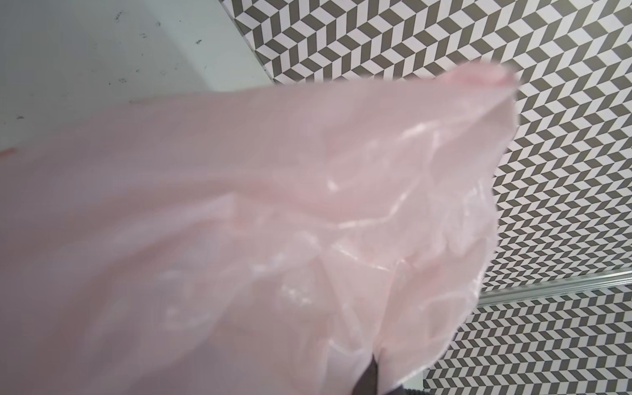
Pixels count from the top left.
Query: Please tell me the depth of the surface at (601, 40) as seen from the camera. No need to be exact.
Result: 0.36 metres
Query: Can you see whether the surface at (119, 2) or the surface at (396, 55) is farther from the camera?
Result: the surface at (396, 55)
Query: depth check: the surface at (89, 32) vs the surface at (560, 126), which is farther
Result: the surface at (560, 126)
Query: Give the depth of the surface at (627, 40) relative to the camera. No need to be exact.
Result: 0.35 metres
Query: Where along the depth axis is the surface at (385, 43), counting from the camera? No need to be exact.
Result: 0.46 metres
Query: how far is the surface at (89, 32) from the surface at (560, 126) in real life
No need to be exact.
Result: 0.68 metres
